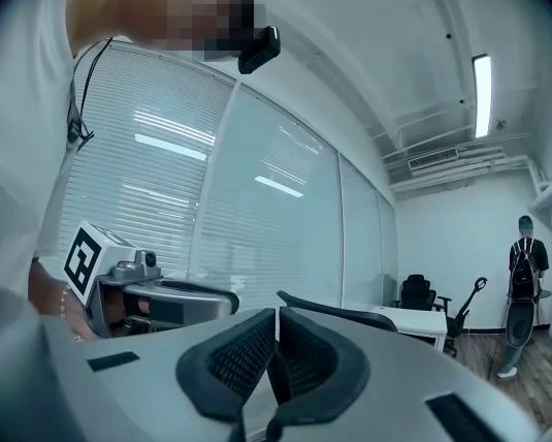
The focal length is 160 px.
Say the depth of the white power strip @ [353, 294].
I can't answer that: there isn't a white power strip in the photo.
depth from camera for the desk @ [416, 320]
That's 99 cm.
How much distance separates the camera from the surface at [260, 157]?
Maybe 90 cm.
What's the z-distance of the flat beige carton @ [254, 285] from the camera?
I can't answer that: there isn't a flat beige carton in the photo.
